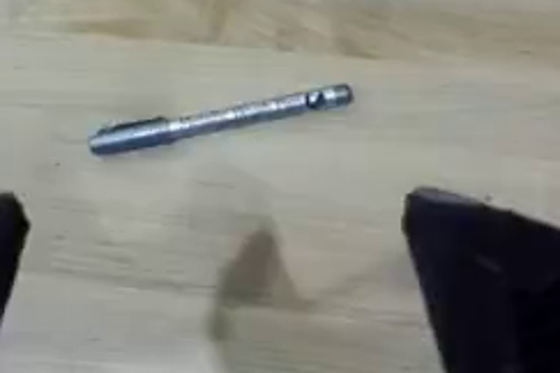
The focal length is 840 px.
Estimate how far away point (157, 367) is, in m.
0.438
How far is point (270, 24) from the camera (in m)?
0.459
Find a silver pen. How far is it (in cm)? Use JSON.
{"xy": [118, 139], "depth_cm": 45.1}
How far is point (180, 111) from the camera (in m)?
0.458
